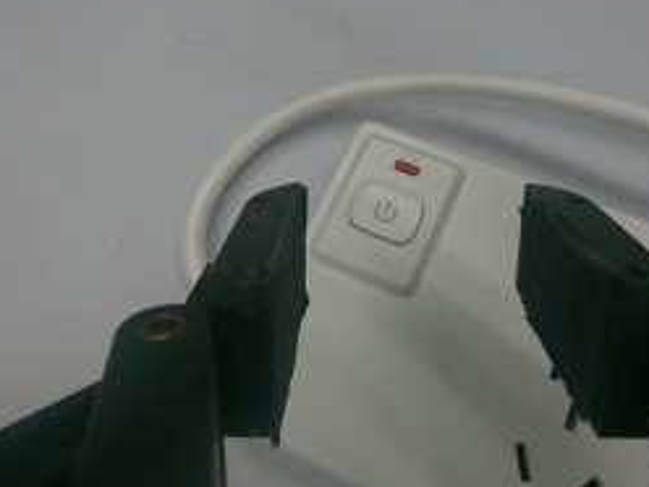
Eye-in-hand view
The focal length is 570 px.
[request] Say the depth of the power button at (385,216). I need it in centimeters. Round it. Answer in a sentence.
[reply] The z-distance from the camera to the power button at (385,216) is 15cm.
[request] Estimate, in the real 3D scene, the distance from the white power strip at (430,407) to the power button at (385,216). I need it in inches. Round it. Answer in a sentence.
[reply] The 3D distance between the white power strip at (430,407) and the power button at (385,216) comes to 2in.
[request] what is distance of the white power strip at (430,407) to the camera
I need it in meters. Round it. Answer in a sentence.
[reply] From where the picture was taken, the white power strip at (430,407) is about 0.13m away.
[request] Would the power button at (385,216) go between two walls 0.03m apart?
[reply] yes
